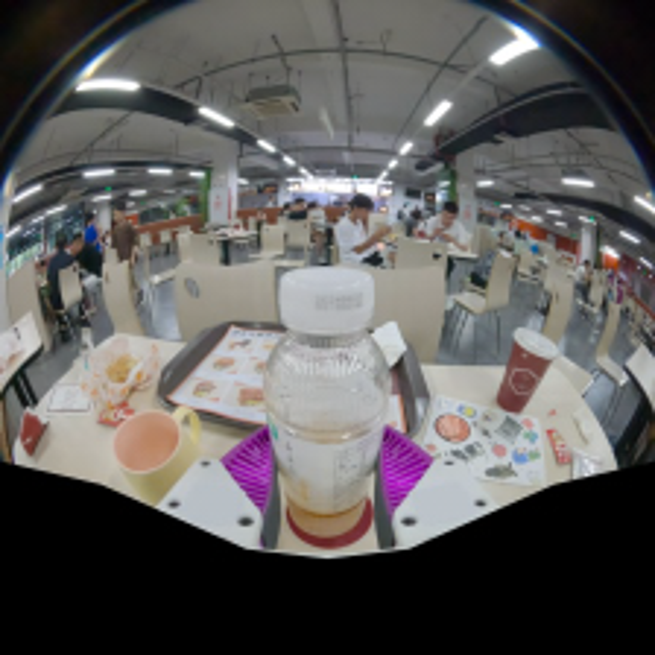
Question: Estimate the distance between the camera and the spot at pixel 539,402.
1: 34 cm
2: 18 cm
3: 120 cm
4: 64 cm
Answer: 1

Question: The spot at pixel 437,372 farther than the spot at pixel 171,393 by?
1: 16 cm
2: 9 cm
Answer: 2

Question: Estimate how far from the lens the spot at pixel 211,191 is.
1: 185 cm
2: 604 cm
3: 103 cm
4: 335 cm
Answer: 2

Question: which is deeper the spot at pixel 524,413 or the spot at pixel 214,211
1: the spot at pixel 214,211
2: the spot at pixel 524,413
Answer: 1

